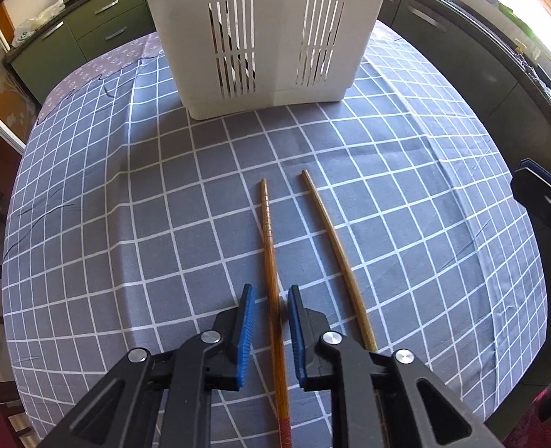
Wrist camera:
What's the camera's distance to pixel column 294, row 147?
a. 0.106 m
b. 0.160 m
b.
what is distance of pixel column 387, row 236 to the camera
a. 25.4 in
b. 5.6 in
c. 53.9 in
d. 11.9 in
b.
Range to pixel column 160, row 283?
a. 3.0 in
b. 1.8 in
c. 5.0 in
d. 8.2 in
c.
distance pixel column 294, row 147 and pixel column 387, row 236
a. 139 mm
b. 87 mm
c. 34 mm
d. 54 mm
b.
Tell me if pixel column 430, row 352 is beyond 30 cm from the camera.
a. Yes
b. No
b.
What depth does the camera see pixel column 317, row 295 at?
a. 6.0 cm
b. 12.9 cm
b.
